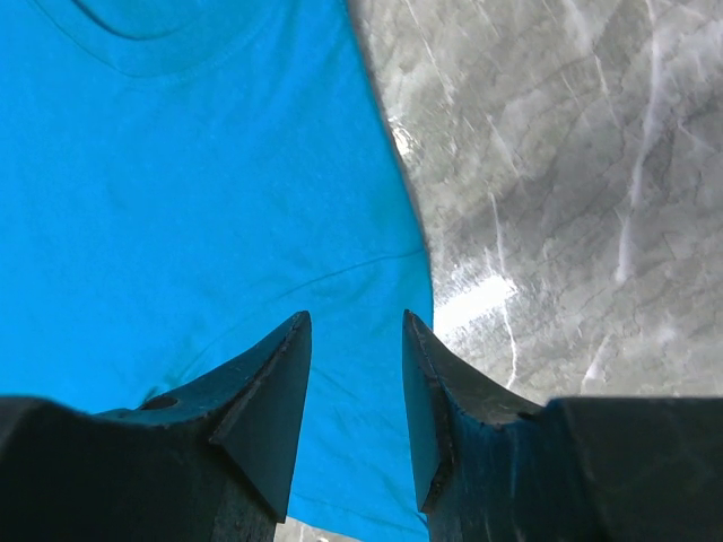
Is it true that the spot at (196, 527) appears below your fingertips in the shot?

Yes.

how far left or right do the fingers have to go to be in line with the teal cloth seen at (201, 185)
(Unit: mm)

From here, 79 millimetres to the left.

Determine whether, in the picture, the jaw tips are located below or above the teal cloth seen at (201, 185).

The jaw tips appear below the teal cloth seen at (201, 185) in the picture.

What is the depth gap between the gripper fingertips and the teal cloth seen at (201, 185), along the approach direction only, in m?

Approx. 0.090 metres.

